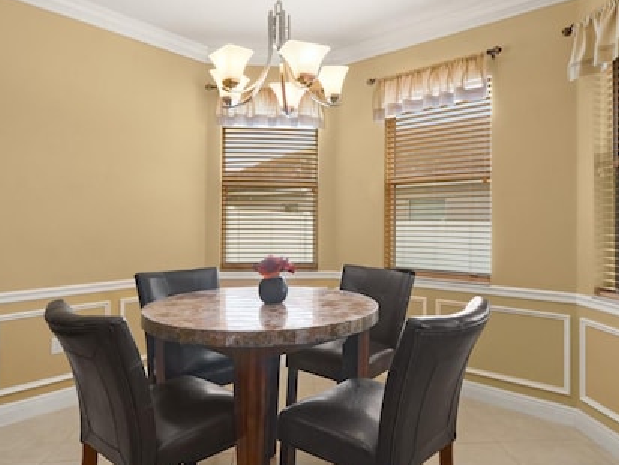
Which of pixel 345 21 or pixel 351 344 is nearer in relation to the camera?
pixel 351 344

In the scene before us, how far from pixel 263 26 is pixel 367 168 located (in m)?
1.43

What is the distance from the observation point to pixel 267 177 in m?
4.10

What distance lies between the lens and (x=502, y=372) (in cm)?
321

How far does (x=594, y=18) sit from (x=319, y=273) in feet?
8.90

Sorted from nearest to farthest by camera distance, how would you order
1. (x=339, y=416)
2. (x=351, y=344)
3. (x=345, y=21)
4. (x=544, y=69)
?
(x=339, y=416), (x=351, y=344), (x=544, y=69), (x=345, y=21)

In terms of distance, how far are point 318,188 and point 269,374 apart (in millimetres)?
2358

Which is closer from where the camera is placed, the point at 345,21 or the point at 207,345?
the point at 207,345

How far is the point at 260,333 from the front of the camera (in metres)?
1.61

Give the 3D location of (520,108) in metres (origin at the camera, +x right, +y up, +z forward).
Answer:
(1.43, 0.84, 3.01)

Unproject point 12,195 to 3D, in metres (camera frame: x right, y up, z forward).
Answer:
(-1.89, 0.24, 2.97)

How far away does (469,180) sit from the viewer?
3347 mm

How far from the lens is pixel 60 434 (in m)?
2.89

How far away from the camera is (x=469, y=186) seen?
3.36m

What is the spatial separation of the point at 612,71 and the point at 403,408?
2396 mm

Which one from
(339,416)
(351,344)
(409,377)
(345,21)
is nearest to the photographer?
(409,377)

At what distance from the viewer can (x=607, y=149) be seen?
8.67 ft

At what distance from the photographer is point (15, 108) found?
296cm

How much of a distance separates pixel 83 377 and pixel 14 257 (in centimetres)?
177

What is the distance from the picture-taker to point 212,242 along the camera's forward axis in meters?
4.09

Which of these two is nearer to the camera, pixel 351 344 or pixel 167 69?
pixel 351 344

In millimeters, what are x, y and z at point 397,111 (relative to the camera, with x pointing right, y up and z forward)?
(709, 968, 3584)

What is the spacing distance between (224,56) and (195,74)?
2.03m
